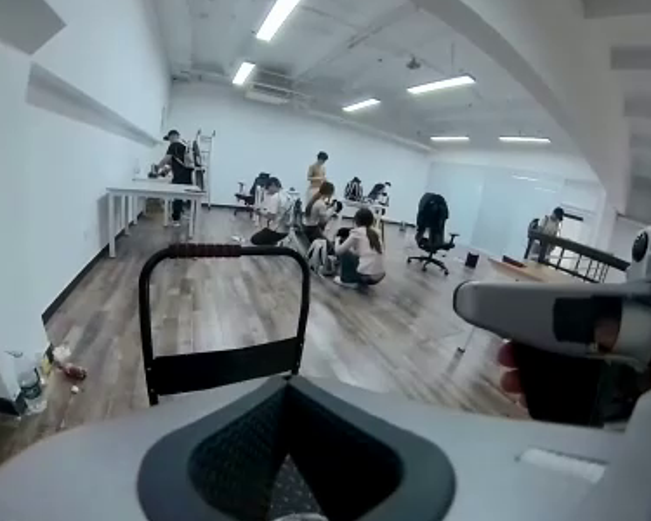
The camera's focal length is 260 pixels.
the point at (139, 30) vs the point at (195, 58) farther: point at (195, 58)
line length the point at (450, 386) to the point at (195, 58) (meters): 6.20
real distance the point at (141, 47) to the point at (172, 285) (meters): 2.91
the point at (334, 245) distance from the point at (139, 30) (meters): 3.38
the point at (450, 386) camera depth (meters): 1.52
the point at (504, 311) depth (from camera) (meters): 0.12
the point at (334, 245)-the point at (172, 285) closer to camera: point at (172, 285)
